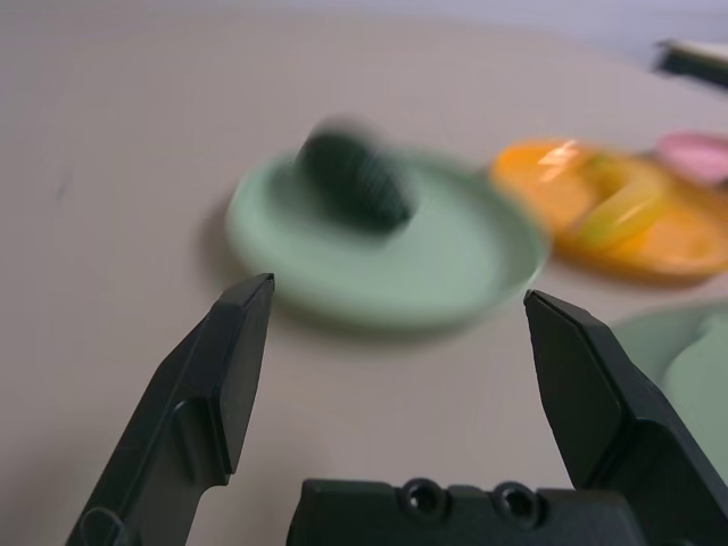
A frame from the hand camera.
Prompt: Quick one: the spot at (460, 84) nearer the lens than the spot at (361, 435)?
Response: no

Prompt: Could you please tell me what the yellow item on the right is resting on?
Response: An orange plate

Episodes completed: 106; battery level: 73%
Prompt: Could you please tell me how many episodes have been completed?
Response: 106 episodes

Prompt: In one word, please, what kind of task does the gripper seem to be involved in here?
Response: Sorting

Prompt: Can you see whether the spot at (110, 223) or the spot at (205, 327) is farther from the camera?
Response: I'd go with the spot at (110, 223).

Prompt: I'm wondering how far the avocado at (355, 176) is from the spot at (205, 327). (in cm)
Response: Best guess: 19 cm.

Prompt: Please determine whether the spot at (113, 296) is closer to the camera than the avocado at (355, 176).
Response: yes

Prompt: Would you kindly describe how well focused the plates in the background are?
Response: Blurry and out of focus

